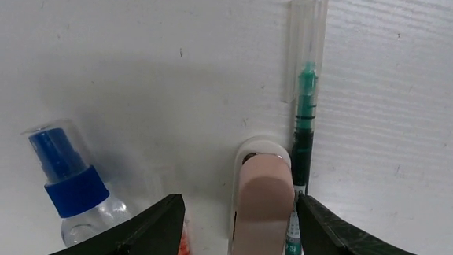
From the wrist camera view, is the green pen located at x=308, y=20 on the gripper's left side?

No

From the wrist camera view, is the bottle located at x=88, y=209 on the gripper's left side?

Yes

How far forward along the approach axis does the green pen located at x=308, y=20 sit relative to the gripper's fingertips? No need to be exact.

The fingertips would draw even with the green pen located at x=308, y=20 after a forward move of 2 in.

